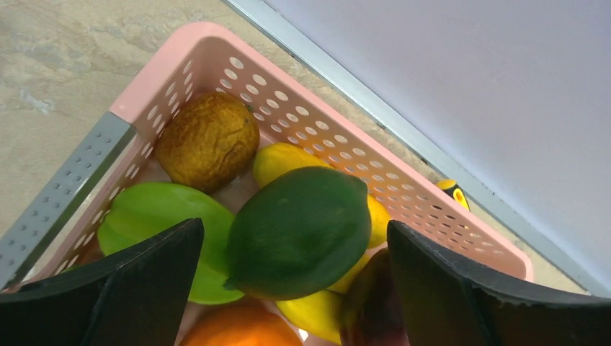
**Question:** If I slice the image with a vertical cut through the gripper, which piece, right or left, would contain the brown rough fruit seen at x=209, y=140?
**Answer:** left

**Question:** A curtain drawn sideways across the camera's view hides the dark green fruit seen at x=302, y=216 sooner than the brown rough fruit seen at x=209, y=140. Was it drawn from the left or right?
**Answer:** right

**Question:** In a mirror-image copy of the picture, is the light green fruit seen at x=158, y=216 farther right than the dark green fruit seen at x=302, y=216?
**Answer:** yes

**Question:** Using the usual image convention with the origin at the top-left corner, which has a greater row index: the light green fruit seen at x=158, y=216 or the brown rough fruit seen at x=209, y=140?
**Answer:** the light green fruit

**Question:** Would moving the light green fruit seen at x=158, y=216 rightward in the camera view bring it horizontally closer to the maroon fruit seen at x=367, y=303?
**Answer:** yes

